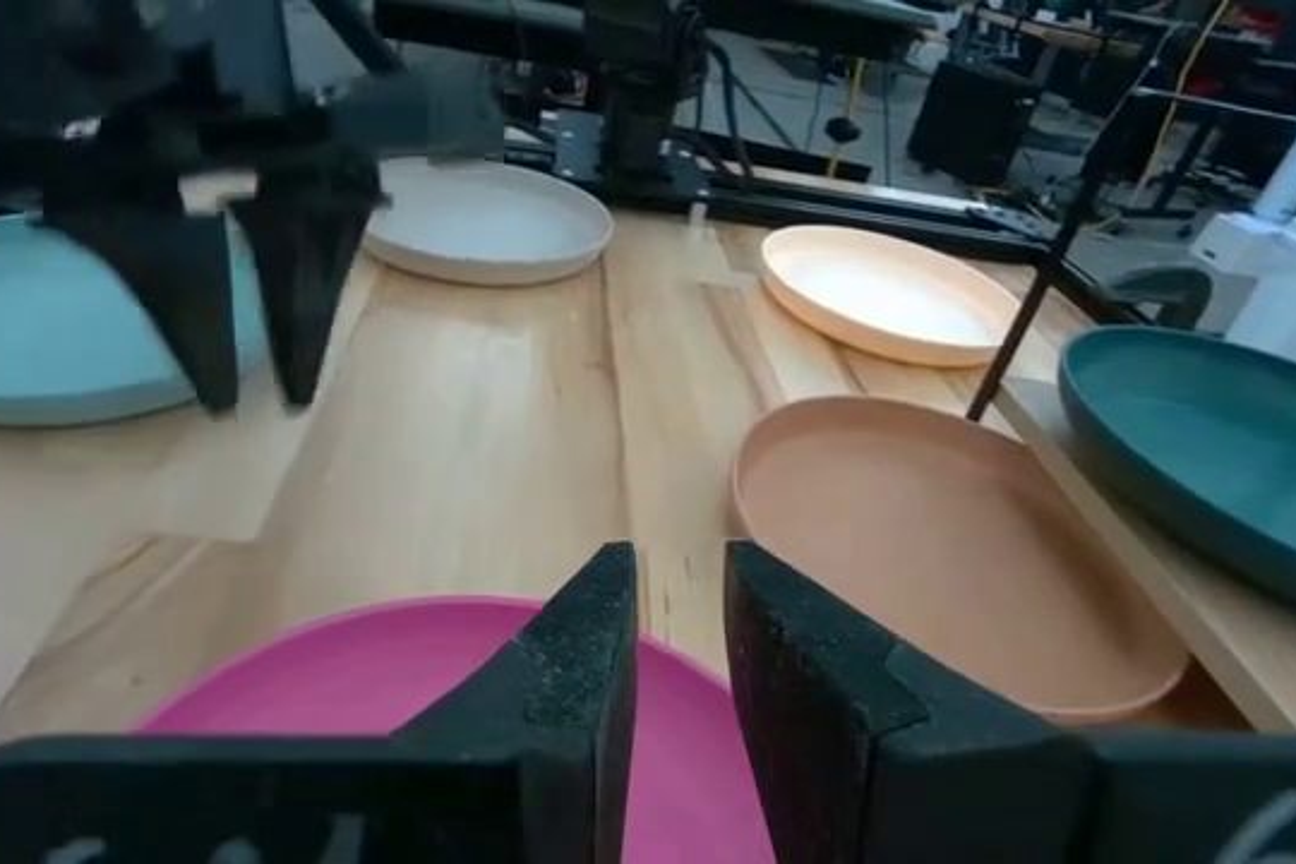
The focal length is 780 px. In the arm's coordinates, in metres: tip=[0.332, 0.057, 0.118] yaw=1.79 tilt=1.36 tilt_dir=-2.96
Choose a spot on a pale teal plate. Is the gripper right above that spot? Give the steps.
Pale teal plate: pixel (3, 332)
Going straight down, the gripper lands: below the picture
Gap right in the picture ≈ -0.270 m
Gap up in the picture ≈ 0.234 m
Picture right, in the arm's axes = (cos(yaw), sin(yaw)) = (cos(1.79), sin(1.79)) = (-0.217, 0.976)
Picture up, in the arm's axes = (-sin(yaw), cos(yaw)) = (-0.976, -0.217)
Move = gap right × picture right + gap up × picture up = -0.270 × (-0.217, 0.976) + 0.234 × (-0.976, -0.217) = (-0.170, -0.314) m
New position = tip + move = (0.332, 0.057) + (-0.170, -0.314) = (0.162, -0.257) m
Distance to move = √((-0.170)² + (-0.314)²) = 0.357 m
Lined up (within 0.02 m)? 0.357 ≥ 0.02, so no
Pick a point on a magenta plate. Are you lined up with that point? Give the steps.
Magenta plate: pixel (344, 680)
Going straight down, the gripper lands: below the picture
Gap right in the picture ≈ -0.072 m
Gap up in the picture ≈ 0.072 m
Picture right, in the arm's axes = (cos(yaw), sin(yaw)) = (cos(1.79), sin(1.79)) = (-0.217, 0.976)
Picture up, in the arm's axes = (-sin(yaw), cos(yaw)) = (-0.976, -0.217)
Move = gap right × picture right + gap up × picture up = -0.072 × (-0.217, 0.976) + 0.072 × (-0.976, -0.217) = (-0.055, -0.086) m
New position = tip + move = (0.332, 0.057) + (-0.055, -0.086) = (0.277, -0.029) m
Distance to move = √((-0.055)² + (-0.086)²) = 0.102 m
Lined up (within 0.02 m)? 0.102 ≥ 0.02, so no
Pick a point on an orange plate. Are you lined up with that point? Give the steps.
Orange plate: pixel (915, 512)
Going straight down, the gripper lands: below the picture
Gap right in the picture ≈ 0.150 m
Gap up in the picture ≈ 0.200 m
Picture right, in the arm's axes = (cos(yaw), sin(yaw)) = (cos(1.79), sin(1.79)) = (-0.217, 0.976)
Picture up, in the arm's axes = (-sin(yaw), cos(yaw)) = (-0.976, -0.217)
Move = gap right × picture right + gap up × picture up = 0.150 × (-0.217, 0.976) + 0.200 × (-0.976, -0.217) = (-0.228, 0.103) m
New position = tip + move = (0.332, 0.057) + (-0.228, 0.103) = (0.104, 0.160) m
Distance to move = √((-0.228)² + 0.103²) = 0.250 m
Lined up (within 0.02 m)? 0.250 ≥ 0.02, so no
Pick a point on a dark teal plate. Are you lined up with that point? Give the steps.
Dark teal plate: pixel (1234, 440)
Going straight down, the gripper lands: below the picture
Gap right in the picture ≈ 0.292 m
Gap up in the picture ≈ 0.218 m
Picture right, in the arm's axes = (cos(yaw), sin(yaw)) = (cos(1.79), sin(1.79)) = (-0.217, 0.976)
Picture up, in the arm's axes = (-sin(yaw), cos(yaw)) = (-0.976, -0.217)
Move = gap right × picture right + gap up × picture up = 0.292 × (-0.217, 0.976) + 0.218 × (-0.976, -0.217) = (-0.276, 0.238) m
New position = tip + move = (0.332, 0.057) + (-0.276, 0.238) = (0.056, 0.295) m
Distance to move = √((-0.276)² + 0.238²) = 0.364 m
Lined up (within 0.02 m)? 0.364 ≥ 0.02, so no
